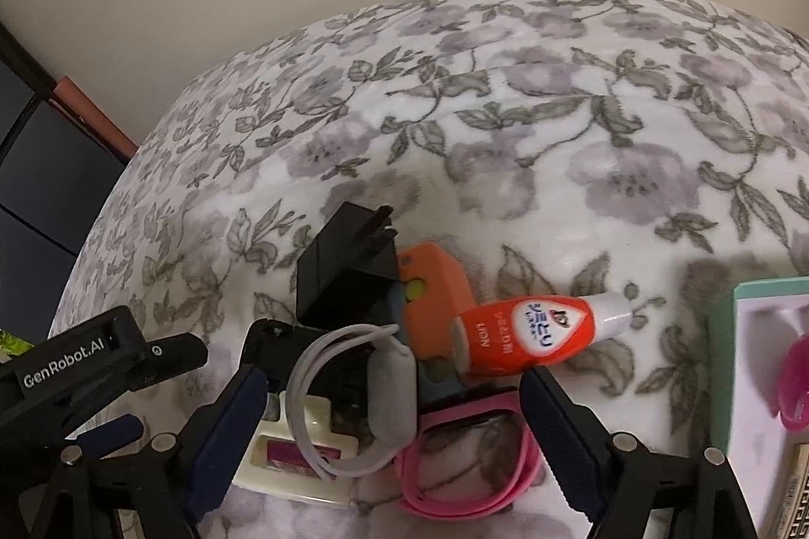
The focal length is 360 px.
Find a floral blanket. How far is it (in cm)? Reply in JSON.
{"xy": [657, 147], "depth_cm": 14.8}
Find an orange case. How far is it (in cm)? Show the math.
Position in the image: (448, 296)
Endpoints: (405, 303), (473, 296)
Apparent size = √((473 - 405)² + (303 - 296)²) = 68 px
Real size ≈ 3.0 cm
Distance = focal length × real size / apparent size = 360 × 3.0 / 68 = 15.9 cm
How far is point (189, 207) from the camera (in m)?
0.32
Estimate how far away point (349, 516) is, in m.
0.14
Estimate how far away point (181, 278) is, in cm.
27.1
